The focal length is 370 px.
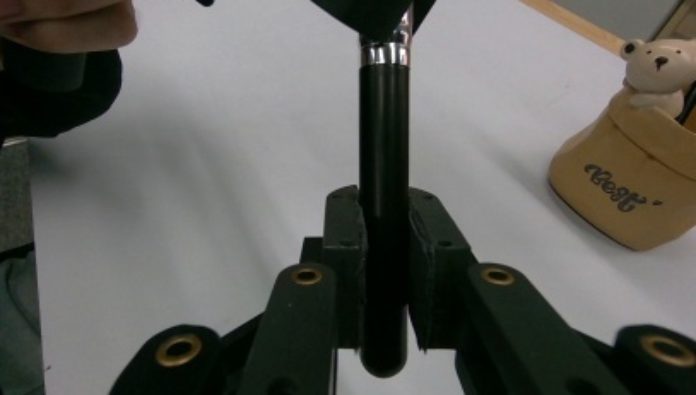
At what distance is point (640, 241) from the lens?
21.0cm

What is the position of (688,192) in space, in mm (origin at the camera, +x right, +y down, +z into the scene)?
(167, -3, 181)

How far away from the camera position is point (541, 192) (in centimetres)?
24.3

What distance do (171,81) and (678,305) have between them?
1.163 feet

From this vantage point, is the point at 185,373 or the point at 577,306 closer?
the point at 185,373

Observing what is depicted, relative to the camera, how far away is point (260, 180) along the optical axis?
0.747 ft

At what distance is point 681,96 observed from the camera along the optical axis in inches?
6.98

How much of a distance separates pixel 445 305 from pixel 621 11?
1553mm

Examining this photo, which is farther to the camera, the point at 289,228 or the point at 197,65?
the point at 197,65

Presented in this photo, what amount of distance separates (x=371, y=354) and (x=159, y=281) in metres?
0.14

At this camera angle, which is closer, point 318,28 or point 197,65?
point 197,65

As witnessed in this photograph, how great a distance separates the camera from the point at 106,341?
0.531ft

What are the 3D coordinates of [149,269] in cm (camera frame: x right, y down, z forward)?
(-9.9, 3.6, 18.5)

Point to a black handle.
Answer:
(383,161)

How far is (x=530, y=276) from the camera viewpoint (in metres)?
0.20

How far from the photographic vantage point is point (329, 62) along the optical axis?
318 mm

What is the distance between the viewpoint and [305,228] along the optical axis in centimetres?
20.9

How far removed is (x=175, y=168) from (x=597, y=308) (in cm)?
25.1
